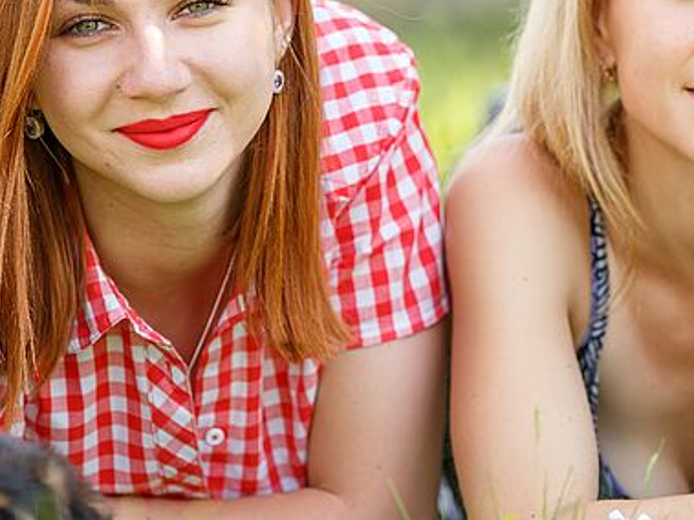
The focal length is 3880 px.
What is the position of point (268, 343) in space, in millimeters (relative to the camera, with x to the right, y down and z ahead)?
(-160, 169, 7904)

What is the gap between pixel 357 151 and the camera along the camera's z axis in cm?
818

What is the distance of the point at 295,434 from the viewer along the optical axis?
8.21 m

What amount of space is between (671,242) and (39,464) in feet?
9.39

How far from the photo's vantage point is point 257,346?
797 cm

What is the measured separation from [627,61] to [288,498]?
3.75ft

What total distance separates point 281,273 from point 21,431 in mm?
608

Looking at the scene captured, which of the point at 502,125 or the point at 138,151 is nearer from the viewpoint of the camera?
the point at 138,151

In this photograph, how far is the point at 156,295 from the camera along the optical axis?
26.4 feet

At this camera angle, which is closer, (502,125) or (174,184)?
(174,184)

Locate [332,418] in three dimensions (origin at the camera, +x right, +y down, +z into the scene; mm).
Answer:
(-30, 328, 8056)

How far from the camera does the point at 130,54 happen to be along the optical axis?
7.12 meters

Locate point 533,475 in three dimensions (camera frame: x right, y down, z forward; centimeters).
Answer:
(37, 42, 761)

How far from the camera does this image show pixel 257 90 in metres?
7.39

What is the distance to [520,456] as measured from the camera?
7.63 m

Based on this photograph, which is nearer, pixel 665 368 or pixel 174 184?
pixel 174 184

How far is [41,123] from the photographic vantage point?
24.6ft

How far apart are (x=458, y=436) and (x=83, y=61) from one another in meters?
1.22

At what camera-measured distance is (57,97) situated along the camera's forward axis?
23.6ft

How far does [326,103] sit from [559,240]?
23.9 inches

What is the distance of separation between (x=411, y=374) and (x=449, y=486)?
1.26 m
